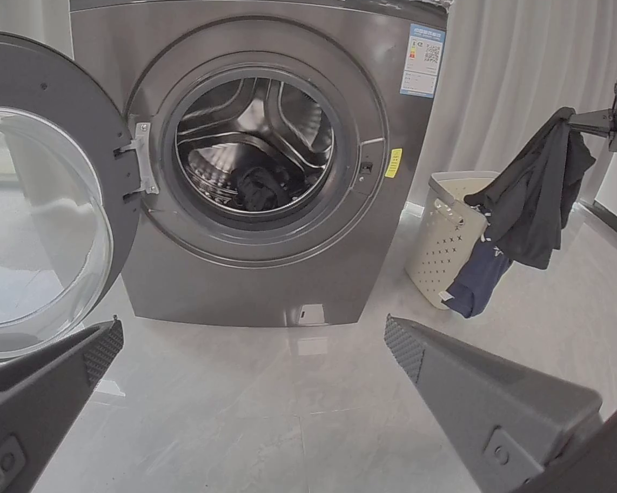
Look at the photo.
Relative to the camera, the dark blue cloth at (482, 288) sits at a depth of 0.692m.
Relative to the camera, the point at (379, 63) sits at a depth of 0.364m.
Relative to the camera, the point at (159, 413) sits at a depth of 0.516m.
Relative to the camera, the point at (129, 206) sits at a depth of 0.381m.
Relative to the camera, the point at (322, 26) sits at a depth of 0.315m.
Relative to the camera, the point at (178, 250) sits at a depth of 0.525m.
